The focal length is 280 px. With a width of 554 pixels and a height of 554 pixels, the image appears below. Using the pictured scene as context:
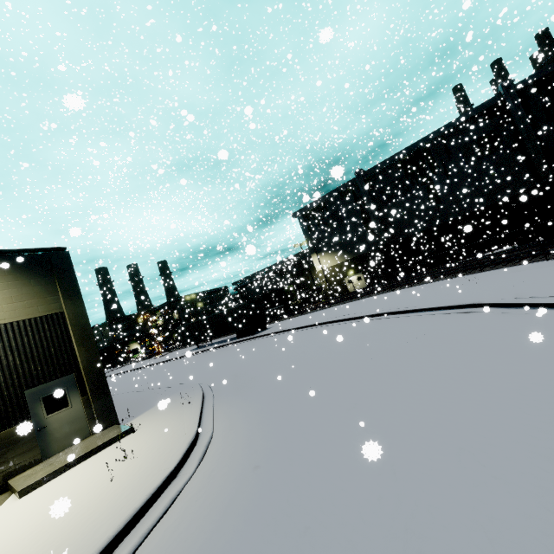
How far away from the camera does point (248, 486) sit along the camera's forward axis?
5.11 m

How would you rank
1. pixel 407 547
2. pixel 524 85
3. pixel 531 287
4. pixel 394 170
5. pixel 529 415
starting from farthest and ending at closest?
pixel 394 170 > pixel 524 85 > pixel 531 287 > pixel 529 415 > pixel 407 547

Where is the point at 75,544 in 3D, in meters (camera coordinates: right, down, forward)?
(-3.47, 4.60, 4.77)

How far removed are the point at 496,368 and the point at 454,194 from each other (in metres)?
34.8

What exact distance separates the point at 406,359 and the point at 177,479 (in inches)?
272

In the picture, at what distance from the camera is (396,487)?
3.92 meters

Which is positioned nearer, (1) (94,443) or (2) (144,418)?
(1) (94,443)

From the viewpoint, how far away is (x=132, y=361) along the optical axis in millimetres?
70812

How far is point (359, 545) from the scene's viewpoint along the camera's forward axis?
3.28 meters

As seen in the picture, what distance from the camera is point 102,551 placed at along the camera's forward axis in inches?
173

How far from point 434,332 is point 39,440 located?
1459 centimetres

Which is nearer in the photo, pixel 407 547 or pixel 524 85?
pixel 407 547

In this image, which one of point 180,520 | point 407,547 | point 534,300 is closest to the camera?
point 407,547

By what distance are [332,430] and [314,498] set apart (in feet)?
6.05

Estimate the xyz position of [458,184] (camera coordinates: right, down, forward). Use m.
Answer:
(22.08, -11.22, 33.72)

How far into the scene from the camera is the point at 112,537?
15.1 ft

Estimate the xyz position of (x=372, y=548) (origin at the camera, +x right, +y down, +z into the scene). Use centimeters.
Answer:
(111, 314, 320)

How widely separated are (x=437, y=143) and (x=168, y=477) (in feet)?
137

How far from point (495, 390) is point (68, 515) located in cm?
905

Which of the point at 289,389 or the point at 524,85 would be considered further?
the point at 524,85

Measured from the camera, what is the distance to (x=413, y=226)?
3731cm

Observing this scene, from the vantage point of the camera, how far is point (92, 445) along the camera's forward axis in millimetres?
9430

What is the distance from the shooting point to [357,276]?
43.1 metres
